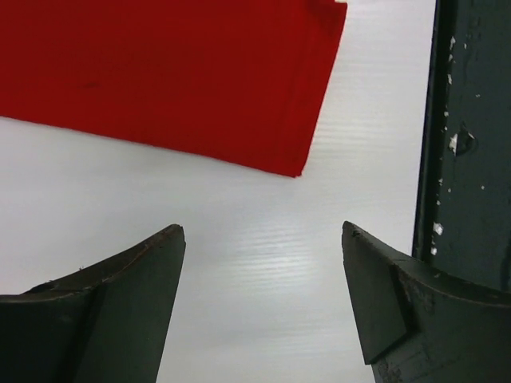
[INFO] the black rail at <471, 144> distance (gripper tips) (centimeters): 18
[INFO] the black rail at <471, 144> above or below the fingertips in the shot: above
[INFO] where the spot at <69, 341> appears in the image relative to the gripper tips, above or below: below
